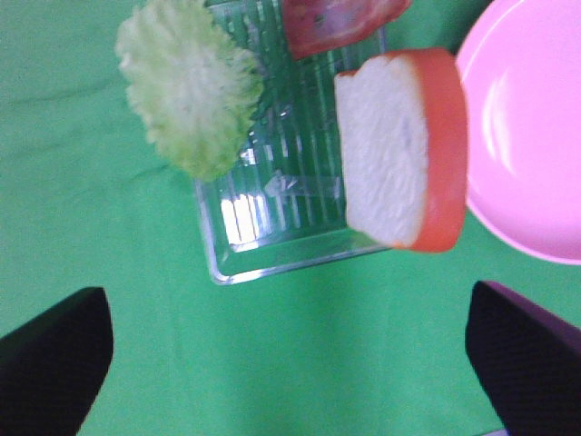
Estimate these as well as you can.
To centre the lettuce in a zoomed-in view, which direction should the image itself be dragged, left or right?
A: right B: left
A
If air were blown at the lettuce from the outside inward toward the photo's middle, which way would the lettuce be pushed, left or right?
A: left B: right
B
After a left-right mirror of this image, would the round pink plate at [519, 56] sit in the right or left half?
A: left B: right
A
